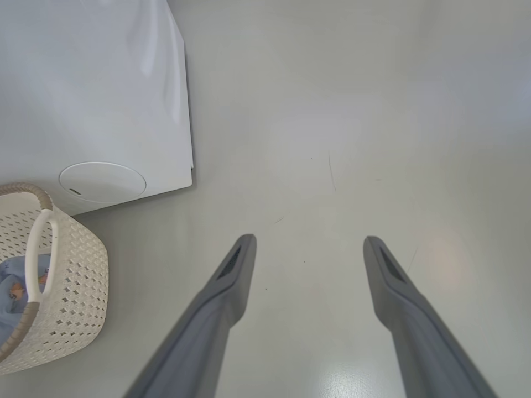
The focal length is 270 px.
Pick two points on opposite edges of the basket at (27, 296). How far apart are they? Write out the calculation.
True size ≈ 21.2 cm
Edge pixels: (27, 184), (27, 367)
Size in the image = 367 - 184 = 183 px
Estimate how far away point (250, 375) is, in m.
0.32
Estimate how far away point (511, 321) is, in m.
0.32
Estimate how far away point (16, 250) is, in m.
0.41
